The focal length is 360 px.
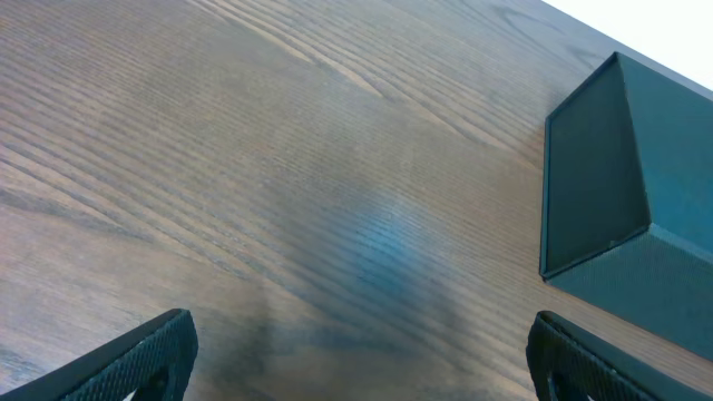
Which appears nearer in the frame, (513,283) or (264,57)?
(513,283)

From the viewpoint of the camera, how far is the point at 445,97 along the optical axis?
0.32m

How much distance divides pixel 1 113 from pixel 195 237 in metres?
0.13

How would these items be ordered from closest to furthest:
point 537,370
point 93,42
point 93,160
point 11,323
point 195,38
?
point 537,370 → point 11,323 → point 93,160 → point 93,42 → point 195,38

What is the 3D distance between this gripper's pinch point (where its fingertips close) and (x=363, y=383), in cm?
10.5

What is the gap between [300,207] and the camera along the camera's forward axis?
0.22 meters

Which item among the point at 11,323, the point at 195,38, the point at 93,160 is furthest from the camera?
the point at 195,38

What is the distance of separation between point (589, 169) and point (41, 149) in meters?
0.34

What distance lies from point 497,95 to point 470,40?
0.08 metres

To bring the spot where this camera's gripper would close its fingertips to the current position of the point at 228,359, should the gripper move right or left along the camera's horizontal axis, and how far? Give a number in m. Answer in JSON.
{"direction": "left", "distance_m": 0.060}

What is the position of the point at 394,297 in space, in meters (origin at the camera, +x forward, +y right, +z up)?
(0.211, 0.021, -0.056)

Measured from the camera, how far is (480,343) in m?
0.21

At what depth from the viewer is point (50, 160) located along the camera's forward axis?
0.19m

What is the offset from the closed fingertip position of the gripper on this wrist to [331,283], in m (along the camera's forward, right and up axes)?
(0.108, -0.015, -0.012)

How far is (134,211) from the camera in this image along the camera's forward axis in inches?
7.48

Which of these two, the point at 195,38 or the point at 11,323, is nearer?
the point at 11,323

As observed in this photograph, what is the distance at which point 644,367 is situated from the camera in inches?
2.54

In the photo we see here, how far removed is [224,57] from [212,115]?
58mm

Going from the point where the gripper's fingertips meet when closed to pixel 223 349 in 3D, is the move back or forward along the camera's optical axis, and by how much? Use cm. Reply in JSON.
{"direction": "forward", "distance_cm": 7.6}

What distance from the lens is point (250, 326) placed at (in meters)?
0.18

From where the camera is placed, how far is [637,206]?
0.660 ft

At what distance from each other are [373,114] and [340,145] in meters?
0.05

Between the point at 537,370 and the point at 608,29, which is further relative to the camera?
the point at 608,29

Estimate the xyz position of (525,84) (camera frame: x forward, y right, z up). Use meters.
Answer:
(0.378, 0.175, 0.124)

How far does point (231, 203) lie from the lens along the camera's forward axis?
0.21m

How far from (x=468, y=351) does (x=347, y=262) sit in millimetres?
87

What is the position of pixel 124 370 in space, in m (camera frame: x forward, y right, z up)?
(0.068, -0.045, -0.032)
